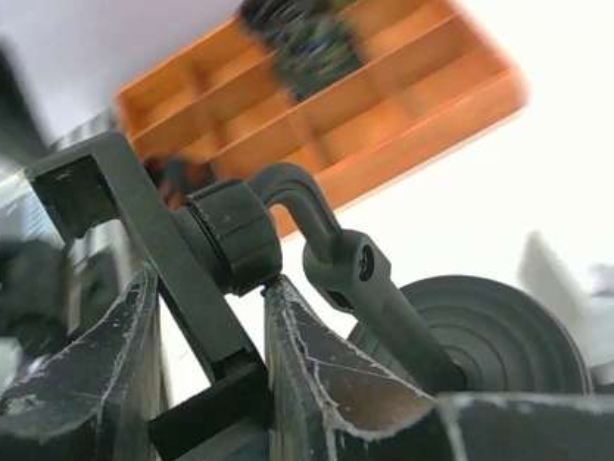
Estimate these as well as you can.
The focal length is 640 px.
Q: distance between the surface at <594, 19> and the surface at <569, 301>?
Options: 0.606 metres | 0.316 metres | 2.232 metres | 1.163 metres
0.316 metres
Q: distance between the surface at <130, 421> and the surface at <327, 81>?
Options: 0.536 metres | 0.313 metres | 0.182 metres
0.536 metres
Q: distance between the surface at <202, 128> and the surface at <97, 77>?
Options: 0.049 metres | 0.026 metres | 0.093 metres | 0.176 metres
0.176 metres
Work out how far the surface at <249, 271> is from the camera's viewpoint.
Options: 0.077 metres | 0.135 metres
0.135 metres
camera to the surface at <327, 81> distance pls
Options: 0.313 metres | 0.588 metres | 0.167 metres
0.588 metres
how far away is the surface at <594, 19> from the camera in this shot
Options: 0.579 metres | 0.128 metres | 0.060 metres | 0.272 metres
0.579 metres
